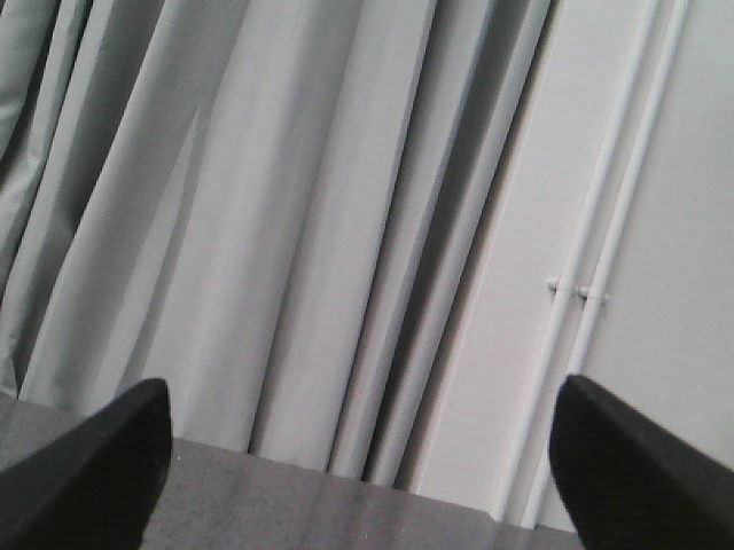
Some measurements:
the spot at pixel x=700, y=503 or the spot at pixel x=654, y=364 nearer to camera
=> The spot at pixel x=700, y=503
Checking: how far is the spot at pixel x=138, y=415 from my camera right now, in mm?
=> About 96 millimetres
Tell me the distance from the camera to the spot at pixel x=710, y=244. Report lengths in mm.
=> About 828 millimetres
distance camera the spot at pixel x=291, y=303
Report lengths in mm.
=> About 785 millimetres
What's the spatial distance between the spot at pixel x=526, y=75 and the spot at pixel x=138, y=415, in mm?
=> About 820 millimetres
